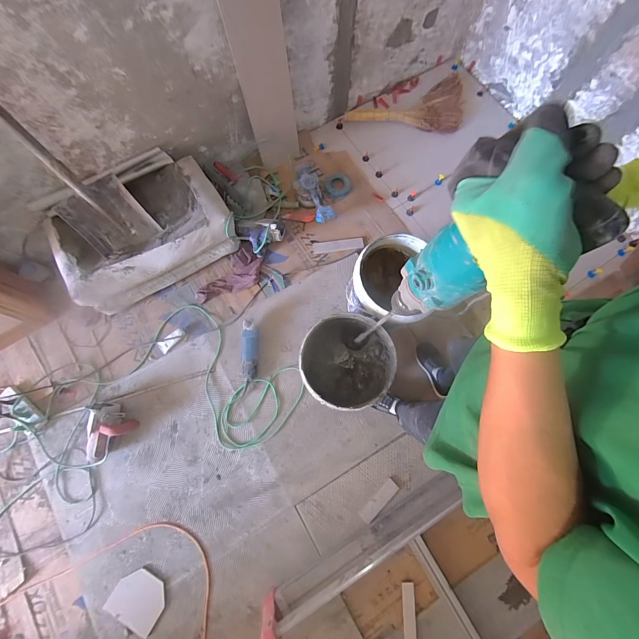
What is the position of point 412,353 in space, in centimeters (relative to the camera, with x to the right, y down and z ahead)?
(38.8, 14.0, 125.0)

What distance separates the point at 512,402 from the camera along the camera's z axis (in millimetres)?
230

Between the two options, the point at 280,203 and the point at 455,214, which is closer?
the point at 455,214

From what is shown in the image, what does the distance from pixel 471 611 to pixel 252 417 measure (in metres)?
0.998

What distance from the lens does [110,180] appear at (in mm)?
980

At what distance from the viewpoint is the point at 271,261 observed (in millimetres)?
1369

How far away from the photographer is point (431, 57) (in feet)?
5.284

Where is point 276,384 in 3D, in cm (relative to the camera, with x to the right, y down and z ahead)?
(-17.6, 26.6, 122.7)

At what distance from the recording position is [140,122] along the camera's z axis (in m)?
1.020

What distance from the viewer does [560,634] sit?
0.182 m

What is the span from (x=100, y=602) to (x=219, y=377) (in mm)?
789

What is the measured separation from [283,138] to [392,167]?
21.43 inches

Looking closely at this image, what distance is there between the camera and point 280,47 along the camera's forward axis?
1111mm

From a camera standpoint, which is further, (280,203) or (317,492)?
(280,203)

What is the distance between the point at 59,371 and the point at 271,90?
1393mm

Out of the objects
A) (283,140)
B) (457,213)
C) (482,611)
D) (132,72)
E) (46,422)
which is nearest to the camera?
(457,213)

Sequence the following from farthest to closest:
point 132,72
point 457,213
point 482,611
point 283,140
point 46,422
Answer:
point 283,140
point 46,422
point 482,611
point 132,72
point 457,213

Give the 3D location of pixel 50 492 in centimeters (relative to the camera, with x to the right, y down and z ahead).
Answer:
(-94.7, 61.0, 105.5)

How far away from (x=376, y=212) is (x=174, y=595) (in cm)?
170.8

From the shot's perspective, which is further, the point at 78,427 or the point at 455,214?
the point at 78,427

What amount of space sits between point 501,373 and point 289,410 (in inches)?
41.47

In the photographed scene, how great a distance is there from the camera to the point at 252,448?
115.7cm

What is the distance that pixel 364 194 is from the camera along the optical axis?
58.05 inches
